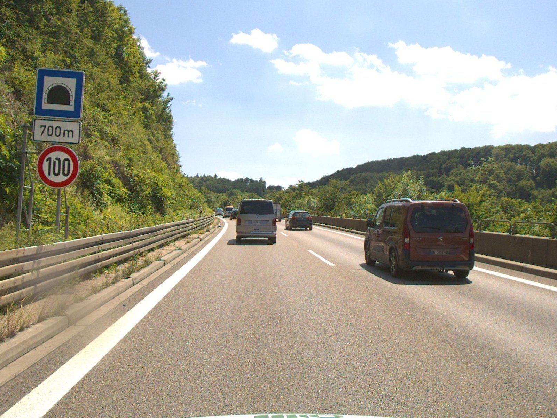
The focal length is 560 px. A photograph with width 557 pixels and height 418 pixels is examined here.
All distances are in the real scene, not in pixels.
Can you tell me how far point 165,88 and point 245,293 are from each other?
63.9m

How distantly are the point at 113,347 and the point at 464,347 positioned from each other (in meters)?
4.03

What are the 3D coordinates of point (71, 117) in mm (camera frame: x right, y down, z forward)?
(-3688, -1561, 9954)

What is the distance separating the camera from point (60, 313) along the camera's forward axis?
7.29 metres

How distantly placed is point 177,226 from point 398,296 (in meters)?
14.5

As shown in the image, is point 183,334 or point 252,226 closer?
point 183,334

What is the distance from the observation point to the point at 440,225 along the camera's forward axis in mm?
12365

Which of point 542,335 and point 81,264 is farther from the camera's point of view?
point 81,264

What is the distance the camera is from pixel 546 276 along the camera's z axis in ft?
45.0

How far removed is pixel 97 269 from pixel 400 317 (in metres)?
5.81

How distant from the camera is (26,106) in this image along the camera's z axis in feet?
72.4

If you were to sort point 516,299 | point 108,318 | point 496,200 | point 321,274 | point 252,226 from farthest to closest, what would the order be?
1. point 496,200
2. point 252,226
3. point 321,274
4. point 516,299
5. point 108,318

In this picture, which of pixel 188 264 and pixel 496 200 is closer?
pixel 188 264

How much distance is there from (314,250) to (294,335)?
47.4 feet

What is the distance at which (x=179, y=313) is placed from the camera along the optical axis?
8259 millimetres

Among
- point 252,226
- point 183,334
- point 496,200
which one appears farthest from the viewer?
point 496,200

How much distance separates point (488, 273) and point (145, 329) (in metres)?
9.96

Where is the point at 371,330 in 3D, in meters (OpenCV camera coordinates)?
(1.21, 1.51, 7.37)

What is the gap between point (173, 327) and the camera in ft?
23.9

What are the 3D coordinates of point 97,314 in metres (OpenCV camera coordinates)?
(-2.63, 1.45, 8.10)

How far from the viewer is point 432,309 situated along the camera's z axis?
8.95 metres

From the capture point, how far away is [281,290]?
35.2 feet

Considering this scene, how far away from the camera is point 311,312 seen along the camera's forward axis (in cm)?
845
